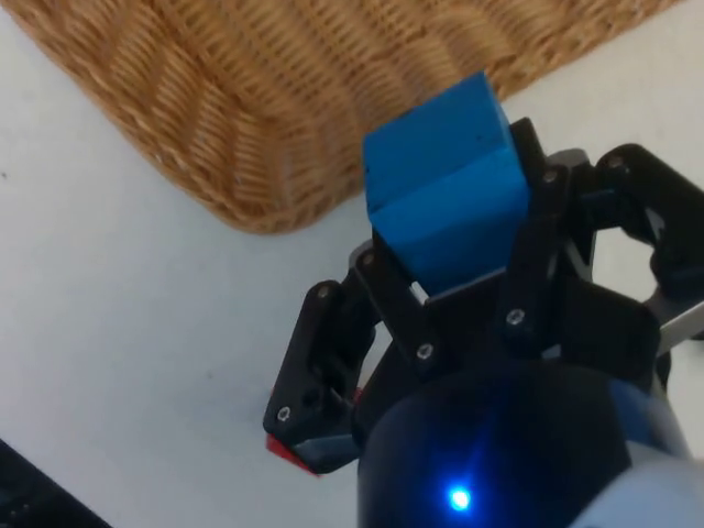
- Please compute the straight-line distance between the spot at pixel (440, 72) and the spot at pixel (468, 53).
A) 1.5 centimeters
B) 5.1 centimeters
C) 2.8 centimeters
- A)
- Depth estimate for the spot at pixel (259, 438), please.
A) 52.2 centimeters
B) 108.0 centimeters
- A)
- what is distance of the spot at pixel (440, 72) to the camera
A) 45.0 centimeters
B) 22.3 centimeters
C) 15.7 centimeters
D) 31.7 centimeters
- D)
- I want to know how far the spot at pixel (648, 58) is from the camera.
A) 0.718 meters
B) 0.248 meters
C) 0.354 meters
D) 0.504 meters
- C)
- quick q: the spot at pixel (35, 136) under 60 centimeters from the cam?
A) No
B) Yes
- B)
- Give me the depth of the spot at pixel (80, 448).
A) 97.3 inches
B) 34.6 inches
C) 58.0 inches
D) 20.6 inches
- D)
